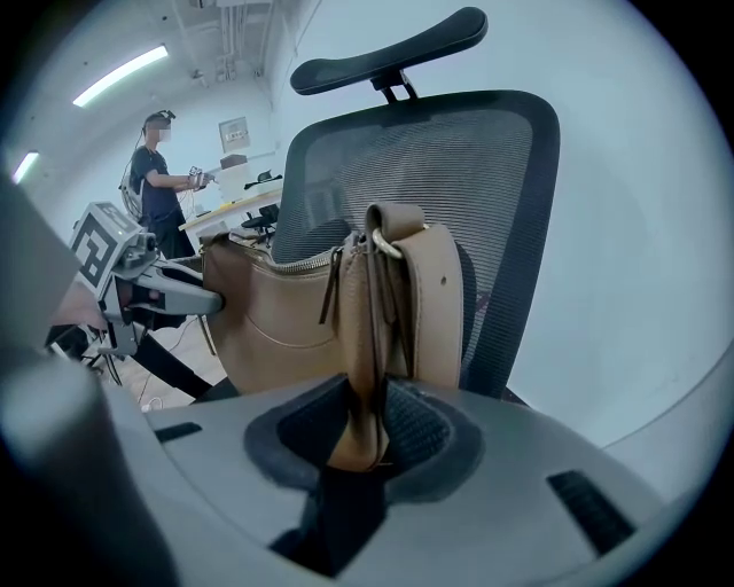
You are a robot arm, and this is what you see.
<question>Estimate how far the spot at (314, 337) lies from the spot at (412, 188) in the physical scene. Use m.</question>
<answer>The segment joining the spot at (412, 188) and the spot at (314, 337) has a length of 0.224 m.</answer>
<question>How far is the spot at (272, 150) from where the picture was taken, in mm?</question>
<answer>Measured from the camera, the spot at (272, 150) is 2236 mm away.</answer>
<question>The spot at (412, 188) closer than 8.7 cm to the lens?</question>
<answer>no</answer>
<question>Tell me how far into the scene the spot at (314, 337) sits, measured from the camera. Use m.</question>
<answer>The camera sees the spot at (314, 337) at a depth of 0.136 m.</answer>
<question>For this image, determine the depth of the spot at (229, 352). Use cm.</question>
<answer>The camera is separated from the spot at (229, 352) by 17.3 cm.</answer>
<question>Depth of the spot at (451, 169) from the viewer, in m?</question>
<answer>In camera coordinates, the spot at (451, 169) has a depth of 0.195 m.</answer>
